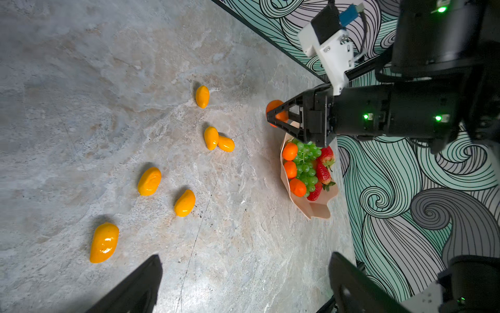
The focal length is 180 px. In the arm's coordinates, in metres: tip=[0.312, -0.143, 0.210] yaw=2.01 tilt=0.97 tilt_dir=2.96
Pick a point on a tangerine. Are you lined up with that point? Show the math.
Tangerine: pixel (273, 107)
Going straight down, the gripper lands at: (152, 229)
Offset right in the picture ≈ 0.134 m
Offset up in the picture ≈ 0.178 m
Picture right, in the arm's axes = (cos(yaw), sin(yaw)) = (cos(2.01), sin(2.01)) = (-0.425, 0.905)
Picture up, in the arm's axes = (-sin(yaw), cos(yaw)) = (-0.905, -0.425)
Move = offset right × picture right + offset up × picture up = 0.134 × (-0.425, 0.905) + 0.178 × (-0.905, -0.425) = (-0.218, 0.046) m
Target = tip + move = (0.312, -0.143) + (-0.218, 0.046) = (0.094, -0.097) m
Distance to move = √((-0.218)² + 0.046²) = 0.223 m
Lined up (within 0.02 m)? 0.223 ≥ 0.02, so no
